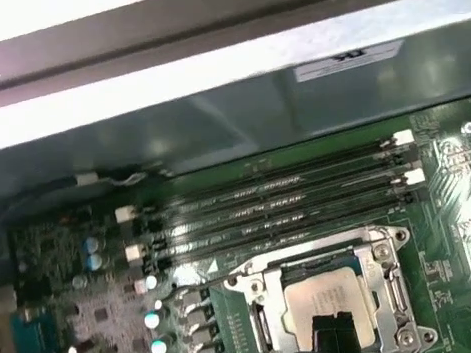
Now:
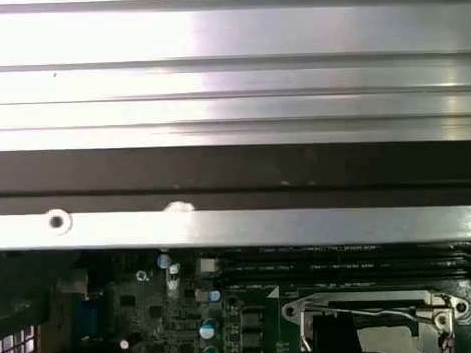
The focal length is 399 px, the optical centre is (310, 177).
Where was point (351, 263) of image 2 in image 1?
[281, 218]
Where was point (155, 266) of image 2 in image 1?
[90, 270]
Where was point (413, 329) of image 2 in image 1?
[355, 268]
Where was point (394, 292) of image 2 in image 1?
[330, 237]
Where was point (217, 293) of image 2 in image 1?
[153, 279]
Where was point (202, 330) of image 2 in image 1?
[147, 320]
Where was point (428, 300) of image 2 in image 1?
[366, 237]
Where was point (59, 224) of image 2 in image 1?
out of view
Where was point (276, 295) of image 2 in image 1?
[215, 268]
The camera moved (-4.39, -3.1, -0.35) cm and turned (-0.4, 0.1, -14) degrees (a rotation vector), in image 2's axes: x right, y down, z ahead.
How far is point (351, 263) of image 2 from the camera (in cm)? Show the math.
In image 1: (281, 218)
Lens distortion: small
Corrected for the turn = (281, 218) rotated by (0.4, -0.1, 14) degrees = (272, 207)
Shift in x = 272 - 351 = -79 px
Pixels from centre = 272 - 310 = -38 px
Depth = (focal length * move right - pixels from centre * move ahead) / shift = (399 * (-4.39) - (-38) * (-0.35)) / (-79) = (-1751.61 - 13.3) / (-79) = -1764.91 / (-79) = 22.3 cm
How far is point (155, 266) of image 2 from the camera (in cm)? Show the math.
In image 1: (90, 270)
Lens distortion: small
Corrected for the turn = (90, 270) rotated by (0.4, -0.1, 14) degrees = (74, 211)
Shift in x = 74 - 155 = -81 px
Pixels from centre = 74 - 310 = -236 px
Depth = (focal length * move right - pixels from centre * move ahead) / shift = (399 * (-4.39) - (-236) * (-0.35)) / (-81) = (-1751.61 - 82.6) / (-81) = -1834.21 / (-81) = 22.6 cm
